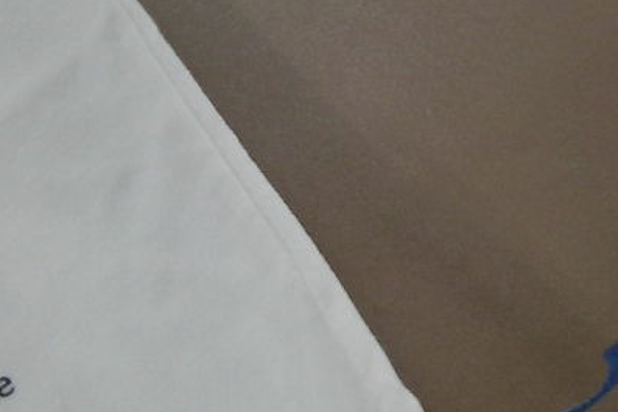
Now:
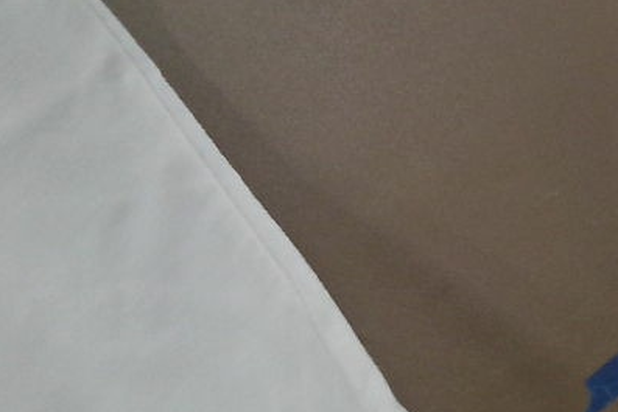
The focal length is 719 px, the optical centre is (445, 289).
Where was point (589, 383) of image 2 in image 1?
[607, 355]
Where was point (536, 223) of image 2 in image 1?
[554, 194]
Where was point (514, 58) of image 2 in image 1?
[533, 29]
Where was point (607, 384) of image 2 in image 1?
out of view
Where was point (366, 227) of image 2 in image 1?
[384, 199]
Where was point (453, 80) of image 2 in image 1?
[472, 51]
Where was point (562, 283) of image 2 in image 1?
[581, 255]
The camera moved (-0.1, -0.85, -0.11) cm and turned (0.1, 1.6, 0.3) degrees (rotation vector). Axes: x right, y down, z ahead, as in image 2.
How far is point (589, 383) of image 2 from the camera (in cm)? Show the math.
In image 1: (607, 355)
Lens distortion: small
Without the rotation = (607, 355) rotated by (-0.1, -1.6, -0.3) degrees = (586, 355)
Shift in y = 355 - 383 = -28 px
Pixels from centre = 355 - 289 = 66 px
Depth = (focal length * move down - pixels from centre * move ahead) / shift = (719 * (-0.85) - 66 * (-0.11)) / (-28) = (-611.15 - (-7.26)) / (-28) = -603.89 / (-28) = 21.6 cm
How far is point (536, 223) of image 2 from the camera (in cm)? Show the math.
In image 1: (554, 194)
Lens distortion: small
Without the rotation = (554, 194) rotated by (-0.1, -1.6, -0.3) degrees = (533, 195)
Shift in y = 195 - 223 = -28 px
Pixels from centre = 195 - 289 = -94 px
Depth = (focal length * move down - pixels from centre * move ahead) / shift = (719 * (-0.85) - (-94) * (-0.11)) / (-28) = (-611.15 - 10.34) / (-28) = -621.49 / (-28) = 22.2 cm
